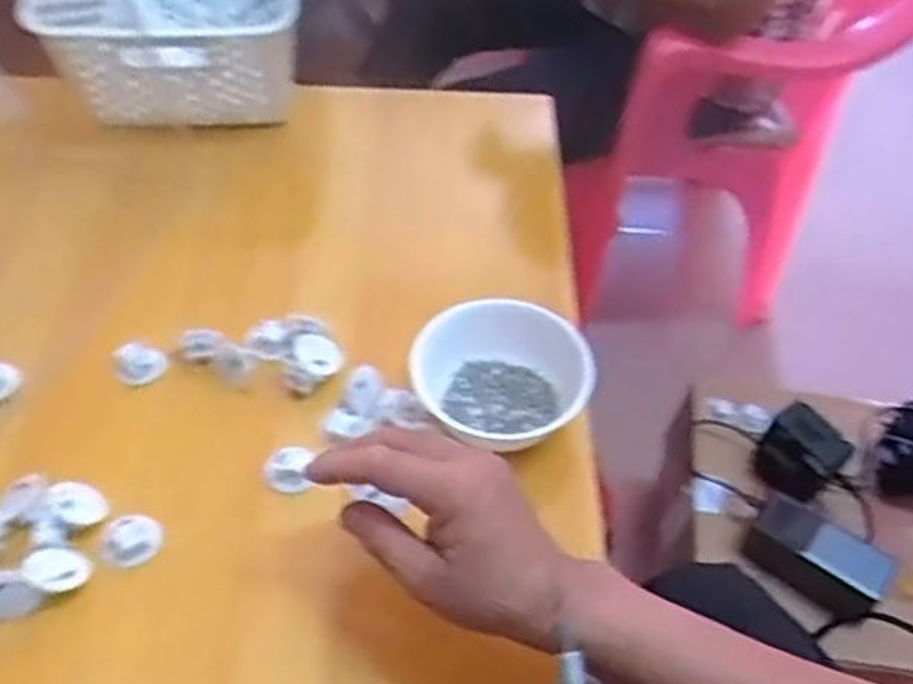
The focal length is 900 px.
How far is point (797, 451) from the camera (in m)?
0.88
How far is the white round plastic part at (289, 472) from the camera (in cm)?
57.6
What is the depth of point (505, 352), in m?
0.58
